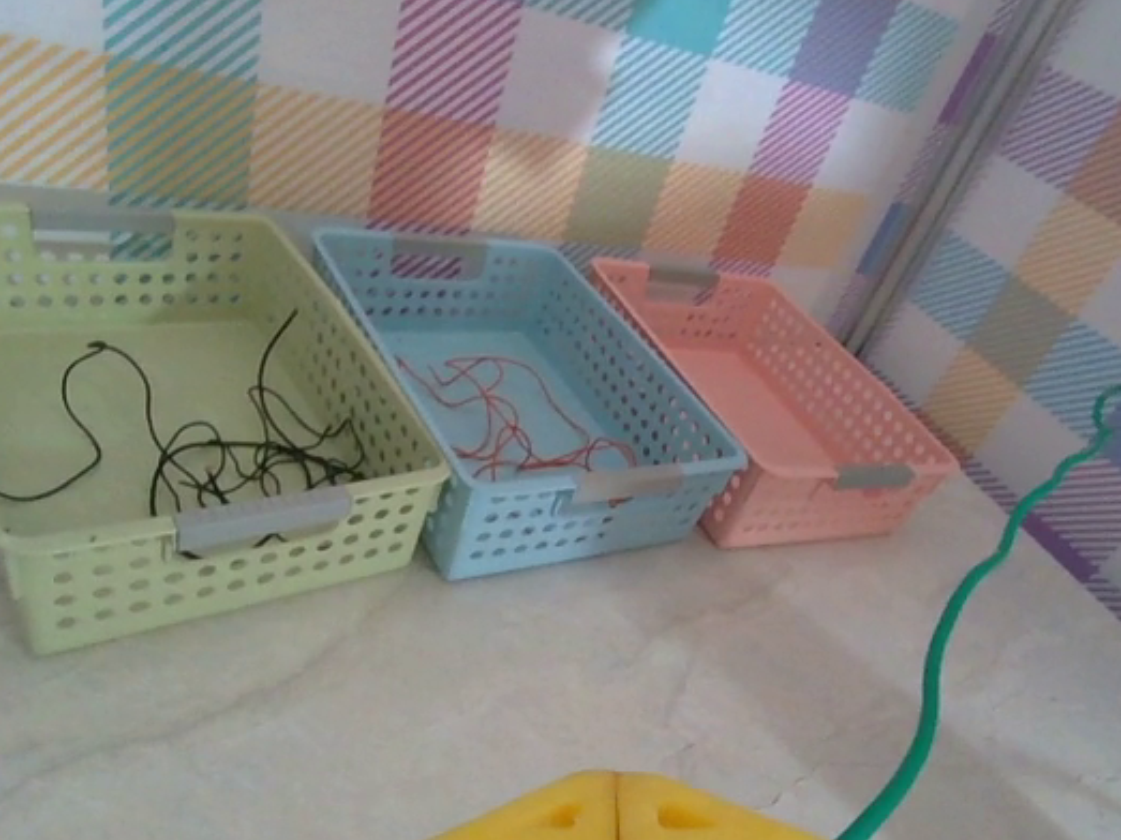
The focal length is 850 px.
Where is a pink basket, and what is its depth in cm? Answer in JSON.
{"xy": [817, 433], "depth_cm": 77.7}
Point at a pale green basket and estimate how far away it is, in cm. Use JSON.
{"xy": [97, 571], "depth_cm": 36.0}
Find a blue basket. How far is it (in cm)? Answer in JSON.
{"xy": [436, 303], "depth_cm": 68.3}
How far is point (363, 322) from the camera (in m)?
0.525
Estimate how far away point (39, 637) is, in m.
0.370
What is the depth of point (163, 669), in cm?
39.5
